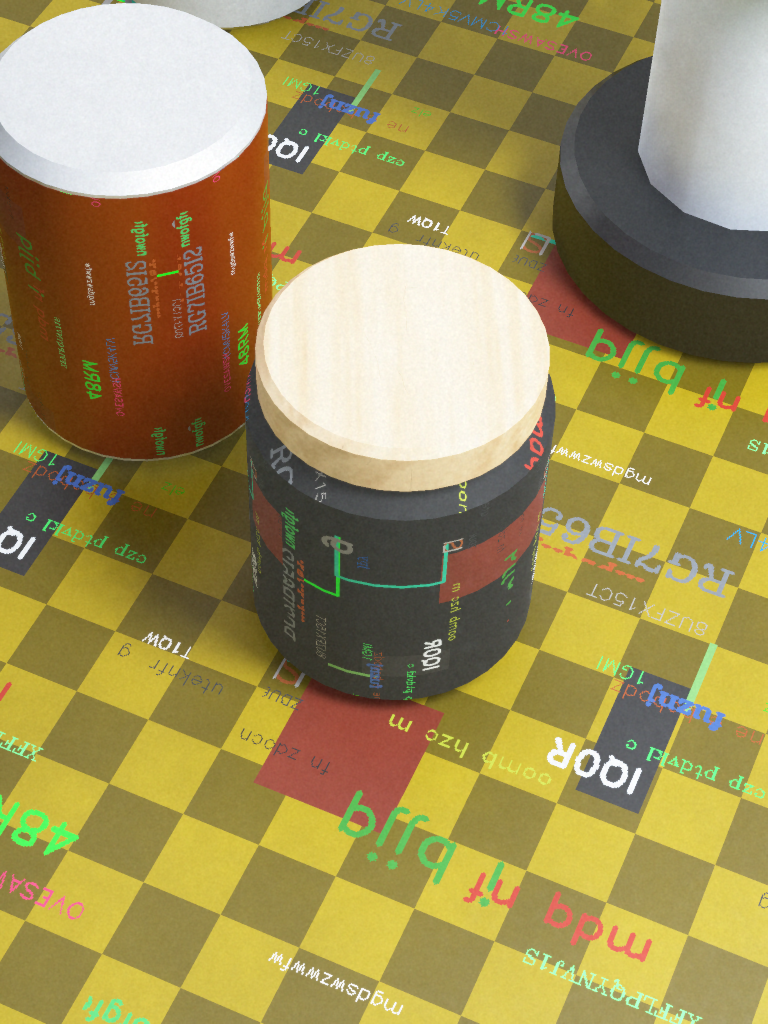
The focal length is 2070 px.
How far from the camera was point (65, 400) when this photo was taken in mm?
576

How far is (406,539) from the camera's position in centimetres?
48.4

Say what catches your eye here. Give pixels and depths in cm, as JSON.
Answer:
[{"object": "jar", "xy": [397, 468], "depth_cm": 46.8}]

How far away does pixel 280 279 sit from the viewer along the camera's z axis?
0.640 m

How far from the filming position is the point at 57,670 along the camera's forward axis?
54.8 cm

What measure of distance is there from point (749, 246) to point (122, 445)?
0.191m

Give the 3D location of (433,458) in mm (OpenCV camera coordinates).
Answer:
(11, -12, 466)

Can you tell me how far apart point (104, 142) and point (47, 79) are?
1.13 inches

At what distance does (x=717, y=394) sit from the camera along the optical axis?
615 mm

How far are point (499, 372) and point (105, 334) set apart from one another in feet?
0.399

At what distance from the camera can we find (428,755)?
0.534 metres

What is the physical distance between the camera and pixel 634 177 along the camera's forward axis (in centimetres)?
62.1

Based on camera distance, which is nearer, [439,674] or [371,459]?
[371,459]

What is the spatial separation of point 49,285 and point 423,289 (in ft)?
0.349

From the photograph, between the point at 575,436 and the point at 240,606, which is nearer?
the point at 240,606

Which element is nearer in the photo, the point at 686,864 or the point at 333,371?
the point at 333,371

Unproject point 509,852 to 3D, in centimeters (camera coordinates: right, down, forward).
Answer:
(3.1, 8.5, 51.7)

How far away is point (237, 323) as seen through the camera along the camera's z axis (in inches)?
22.17
